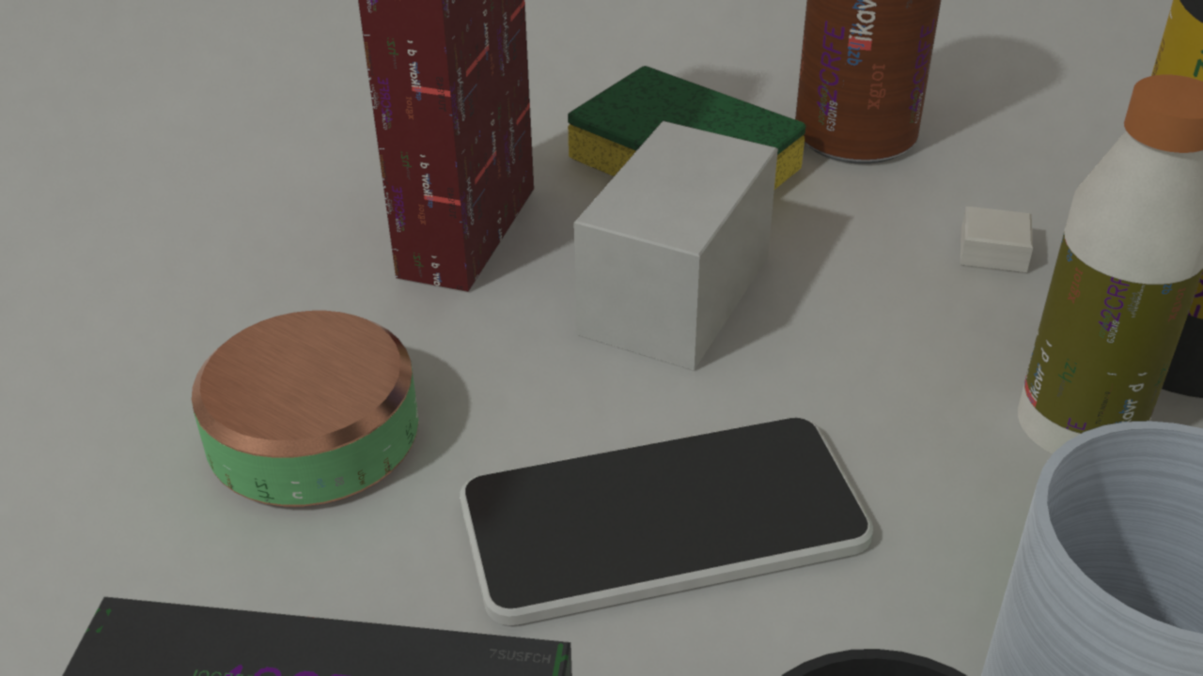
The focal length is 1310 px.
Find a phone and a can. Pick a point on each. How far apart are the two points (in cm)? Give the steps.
Phone: at (659, 519), depth ≈ 48.5 cm
Can: at (306, 407), depth ≈ 49.4 cm
Offset in the image plane ≈ 13.9 cm
Depth offset = 49.4 − 48.5 = 0.9 cm
Distance = √(offset in the image plane² + depth offset²) = √(13.9² + 0.9²) = 13.9 cm
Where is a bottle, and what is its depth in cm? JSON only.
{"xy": [1122, 272], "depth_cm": 46.1}
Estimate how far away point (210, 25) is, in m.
0.819
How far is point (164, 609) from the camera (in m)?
0.374
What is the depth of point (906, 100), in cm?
66.6
